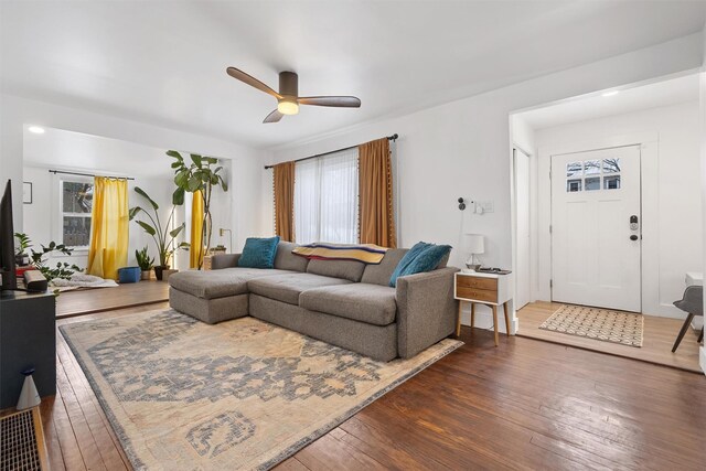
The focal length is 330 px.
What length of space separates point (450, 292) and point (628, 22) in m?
2.40

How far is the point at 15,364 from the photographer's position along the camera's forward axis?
1.93 metres

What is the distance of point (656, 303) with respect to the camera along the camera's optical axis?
388 cm

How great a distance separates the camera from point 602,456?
151 cm

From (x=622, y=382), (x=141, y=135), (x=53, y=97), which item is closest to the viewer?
(x=622, y=382)

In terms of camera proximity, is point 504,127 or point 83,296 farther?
point 83,296

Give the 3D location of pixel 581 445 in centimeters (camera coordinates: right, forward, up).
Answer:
(109, 158, -100)

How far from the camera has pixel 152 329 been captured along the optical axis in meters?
3.31

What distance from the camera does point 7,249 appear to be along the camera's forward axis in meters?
2.06

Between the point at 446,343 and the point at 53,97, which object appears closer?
the point at 446,343

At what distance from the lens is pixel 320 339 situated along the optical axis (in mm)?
2955

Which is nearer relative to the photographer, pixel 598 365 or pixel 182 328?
pixel 598 365

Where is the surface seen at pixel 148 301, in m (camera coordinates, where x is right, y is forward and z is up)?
(-2.85, 4.63, -0.92)

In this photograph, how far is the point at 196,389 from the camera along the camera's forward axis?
2078 mm

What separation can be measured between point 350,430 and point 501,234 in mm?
2485

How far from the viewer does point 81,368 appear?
240 cm

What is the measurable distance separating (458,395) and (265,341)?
66.4 inches

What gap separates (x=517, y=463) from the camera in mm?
1455

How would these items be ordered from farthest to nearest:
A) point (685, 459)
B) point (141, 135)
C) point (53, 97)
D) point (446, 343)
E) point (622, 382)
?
point (141, 135) → point (53, 97) → point (446, 343) → point (622, 382) → point (685, 459)

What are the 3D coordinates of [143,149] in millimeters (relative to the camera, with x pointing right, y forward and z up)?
(-3302, 5258, 1359)

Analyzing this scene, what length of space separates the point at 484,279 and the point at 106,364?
3.10 m

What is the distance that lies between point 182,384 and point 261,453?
0.96 meters

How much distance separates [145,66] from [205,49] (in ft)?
2.41
